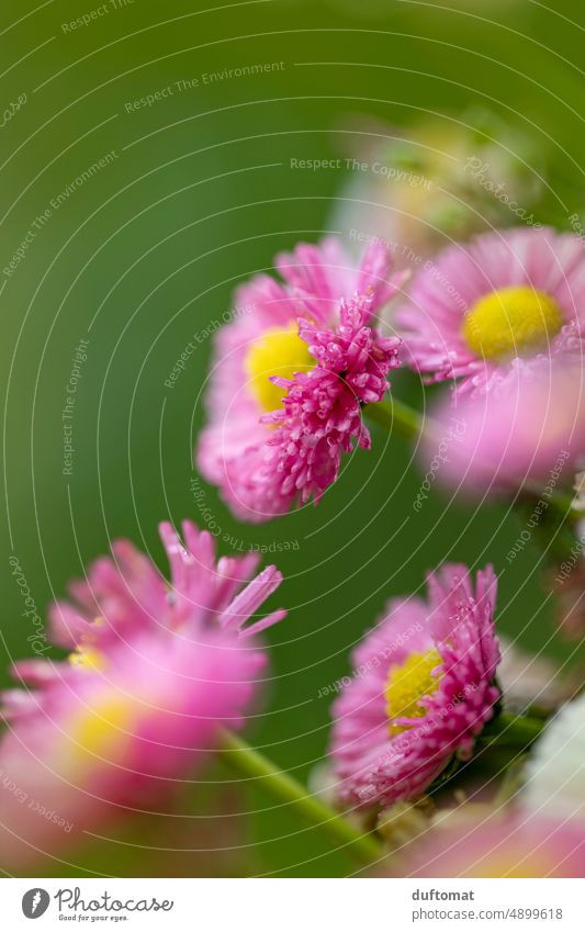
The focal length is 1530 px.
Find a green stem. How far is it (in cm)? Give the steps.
Location: (299, 798)
Edge pixels: (222, 741), (380, 857)
Apparent size = sqrt((380 - 222)**2 + (857 - 741)**2) = 196 px
Actual size ~ 1.8 cm
Distance from the camera = focal length * actual size / apparent size = 1530 * 1.8 / 196 = 14.1 cm
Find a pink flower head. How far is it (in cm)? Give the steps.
Location: (296, 379)
Edge pixels: (239, 517), (373, 245)
Apparent size = sqrt((373 - 239)**2 + (517 - 245)**2) = 303 px
Actual size ~ 3.1 cm
Distance from the camera = focal length * actual size / apparent size = 1530 * 3.1 / 303 = 15.7 cm
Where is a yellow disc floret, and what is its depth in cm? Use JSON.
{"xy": [512, 323], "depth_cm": 15.2}
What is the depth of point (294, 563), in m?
0.197
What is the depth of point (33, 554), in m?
0.228
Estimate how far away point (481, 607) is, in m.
0.141
